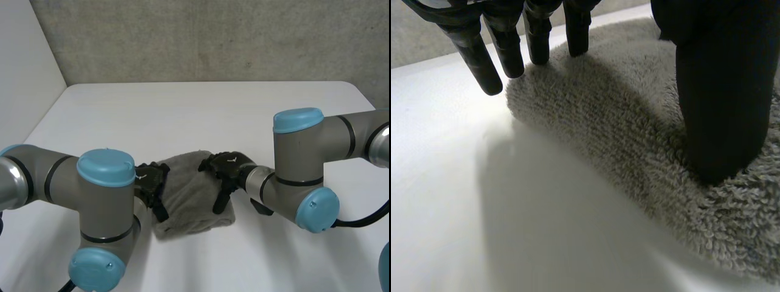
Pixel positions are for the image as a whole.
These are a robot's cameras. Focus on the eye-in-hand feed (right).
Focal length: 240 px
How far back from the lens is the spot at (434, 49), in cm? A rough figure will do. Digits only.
58
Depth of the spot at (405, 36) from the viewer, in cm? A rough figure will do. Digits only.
55
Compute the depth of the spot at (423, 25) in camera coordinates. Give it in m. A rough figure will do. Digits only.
0.55
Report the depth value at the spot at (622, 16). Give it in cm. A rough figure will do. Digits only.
65
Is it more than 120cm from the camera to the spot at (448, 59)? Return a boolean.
false
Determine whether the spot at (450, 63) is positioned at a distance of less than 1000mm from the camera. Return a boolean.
true
